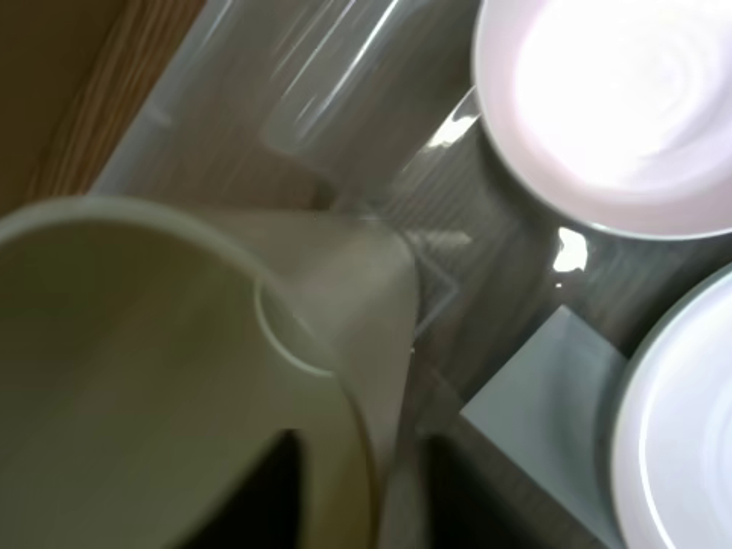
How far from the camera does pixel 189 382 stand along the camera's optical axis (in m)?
0.16

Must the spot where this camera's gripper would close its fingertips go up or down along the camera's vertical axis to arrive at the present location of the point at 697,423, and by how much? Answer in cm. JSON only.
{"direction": "down", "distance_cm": 2.5}

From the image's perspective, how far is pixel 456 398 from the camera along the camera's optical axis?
0.25 m

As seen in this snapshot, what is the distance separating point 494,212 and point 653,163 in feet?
0.24

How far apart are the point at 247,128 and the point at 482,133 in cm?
12.8

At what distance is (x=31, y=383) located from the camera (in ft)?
0.40

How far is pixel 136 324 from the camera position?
0.486 feet

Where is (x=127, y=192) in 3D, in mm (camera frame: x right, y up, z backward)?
(-146, 50, -302)

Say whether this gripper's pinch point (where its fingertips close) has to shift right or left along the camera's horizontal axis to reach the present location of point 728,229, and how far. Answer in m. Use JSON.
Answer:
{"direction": "right", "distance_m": 0.112}

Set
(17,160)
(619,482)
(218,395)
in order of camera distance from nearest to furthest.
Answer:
1. (218,395)
2. (619,482)
3. (17,160)

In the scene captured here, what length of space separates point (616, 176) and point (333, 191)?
136 millimetres

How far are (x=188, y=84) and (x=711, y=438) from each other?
1.010 ft

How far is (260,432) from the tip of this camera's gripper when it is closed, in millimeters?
76

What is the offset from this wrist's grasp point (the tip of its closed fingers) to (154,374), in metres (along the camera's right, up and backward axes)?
(-0.065, 0.003, -0.058)

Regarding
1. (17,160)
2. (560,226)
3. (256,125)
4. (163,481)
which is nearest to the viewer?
(163,481)

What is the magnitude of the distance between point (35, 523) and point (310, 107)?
21.4 centimetres

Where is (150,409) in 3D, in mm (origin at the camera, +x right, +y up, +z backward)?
(-64, -40, -146)

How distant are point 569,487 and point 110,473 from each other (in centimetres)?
20.2

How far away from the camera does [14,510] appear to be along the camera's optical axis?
106 mm

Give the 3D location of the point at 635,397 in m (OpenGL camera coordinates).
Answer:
(0.105, -0.048, -0.191)

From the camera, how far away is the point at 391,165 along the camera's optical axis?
0.25 metres

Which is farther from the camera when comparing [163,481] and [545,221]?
[545,221]

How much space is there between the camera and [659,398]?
0.630 feet

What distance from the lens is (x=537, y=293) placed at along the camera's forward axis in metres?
0.23

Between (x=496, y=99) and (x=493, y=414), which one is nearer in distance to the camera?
(x=496, y=99)

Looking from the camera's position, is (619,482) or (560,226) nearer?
(619,482)

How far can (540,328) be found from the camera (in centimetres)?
23.2
